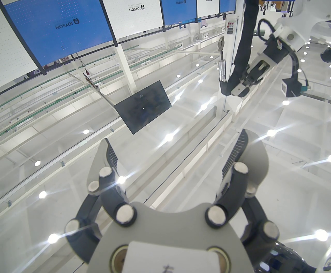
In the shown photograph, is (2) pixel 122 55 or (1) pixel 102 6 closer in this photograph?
(1) pixel 102 6

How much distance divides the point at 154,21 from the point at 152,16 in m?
0.117

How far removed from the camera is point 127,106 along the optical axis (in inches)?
114.21

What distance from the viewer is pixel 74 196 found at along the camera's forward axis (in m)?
4.150

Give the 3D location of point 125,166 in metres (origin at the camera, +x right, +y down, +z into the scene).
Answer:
(-1.788, 1.420, 5.097)

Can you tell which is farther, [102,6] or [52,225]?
[52,225]

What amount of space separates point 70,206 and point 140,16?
591.2 cm

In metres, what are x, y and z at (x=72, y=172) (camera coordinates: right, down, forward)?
(-3.736, 1.580, 4.566)

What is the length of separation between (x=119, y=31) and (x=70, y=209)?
544.0 cm

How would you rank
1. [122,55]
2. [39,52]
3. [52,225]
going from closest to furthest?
[39,52], [122,55], [52,225]

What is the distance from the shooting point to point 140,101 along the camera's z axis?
3.056 meters

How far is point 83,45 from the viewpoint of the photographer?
2.172 metres

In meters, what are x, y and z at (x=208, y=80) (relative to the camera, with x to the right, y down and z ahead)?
(2.412, -3.124, 7.616)

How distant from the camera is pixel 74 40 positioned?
6.731 ft

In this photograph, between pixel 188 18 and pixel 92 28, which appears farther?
pixel 188 18

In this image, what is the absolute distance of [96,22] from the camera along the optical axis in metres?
2.113

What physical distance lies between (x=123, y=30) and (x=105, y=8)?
45.2 centimetres

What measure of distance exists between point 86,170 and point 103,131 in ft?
6.638

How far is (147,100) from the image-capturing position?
313.1 cm

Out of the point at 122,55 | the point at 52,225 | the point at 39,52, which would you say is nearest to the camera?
the point at 39,52

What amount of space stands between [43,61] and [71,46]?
1.718 feet

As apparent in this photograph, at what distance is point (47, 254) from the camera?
3.204 m

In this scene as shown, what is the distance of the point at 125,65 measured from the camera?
2.782 m
